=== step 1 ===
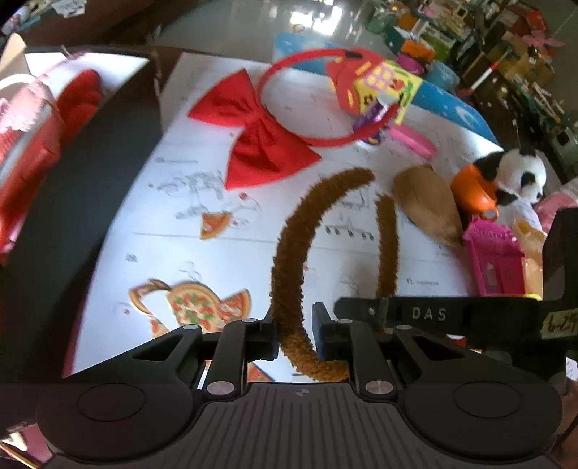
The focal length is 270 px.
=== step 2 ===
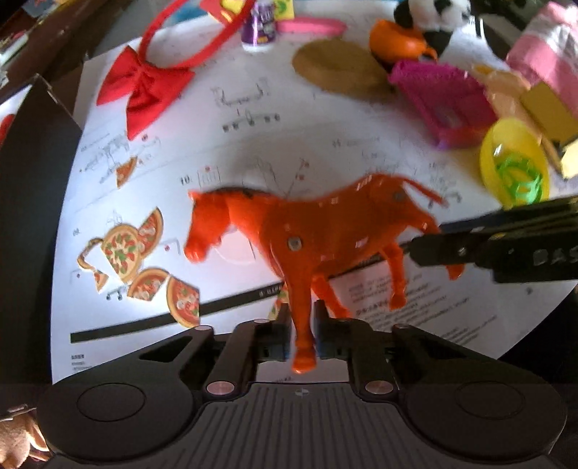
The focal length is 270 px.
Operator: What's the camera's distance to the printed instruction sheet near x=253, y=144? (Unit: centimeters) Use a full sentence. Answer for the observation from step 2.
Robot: From where the picture was taken, the printed instruction sheet near x=253, y=144 is about 21.8 cm away.
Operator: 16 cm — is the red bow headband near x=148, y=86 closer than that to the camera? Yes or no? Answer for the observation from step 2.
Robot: no
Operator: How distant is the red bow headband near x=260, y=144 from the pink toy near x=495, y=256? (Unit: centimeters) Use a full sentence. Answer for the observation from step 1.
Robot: The 3D distance between the pink toy near x=495, y=256 and the red bow headband near x=260, y=144 comes to 33.3 cm.
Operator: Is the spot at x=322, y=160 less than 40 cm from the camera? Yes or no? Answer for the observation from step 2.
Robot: yes
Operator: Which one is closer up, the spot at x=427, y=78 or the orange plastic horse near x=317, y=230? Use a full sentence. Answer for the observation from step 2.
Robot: Of the two, the spot at x=427, y=78 and the orange plastic horse near x=317, y=230, the one nearest the camera is the orange plastic horse near x=317, y=230.
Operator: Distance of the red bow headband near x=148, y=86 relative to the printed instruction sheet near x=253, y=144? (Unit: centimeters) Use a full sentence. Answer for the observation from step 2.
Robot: The red bow headband near x=148, y=86 lies at a distance from the printed instruction sheet near x=253, y=144 of about 13.2 cm.
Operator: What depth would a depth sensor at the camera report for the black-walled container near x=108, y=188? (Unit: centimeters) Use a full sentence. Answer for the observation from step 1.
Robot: The distance from the camera to the black-walled container near x=108, y=188 is 18.0 cm.
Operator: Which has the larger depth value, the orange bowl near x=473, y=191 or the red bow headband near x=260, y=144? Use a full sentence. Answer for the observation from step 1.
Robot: For the orange bowl near x=473, y=191 versus the red bow headband near x=260, y=144, the deeper object is the orange bowl.
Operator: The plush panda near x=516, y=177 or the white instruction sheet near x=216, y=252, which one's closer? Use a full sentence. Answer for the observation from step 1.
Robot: Comparing how far the white instruction sheet near x=216, y=252 and the plush panda near x=516, y=177 are from the camera, the nearer is the white instruction sheet.
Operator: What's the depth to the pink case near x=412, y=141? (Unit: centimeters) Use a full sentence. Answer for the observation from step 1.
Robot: The pink case near x=412, y=141 appears at a camera distance of 34.0 cm.
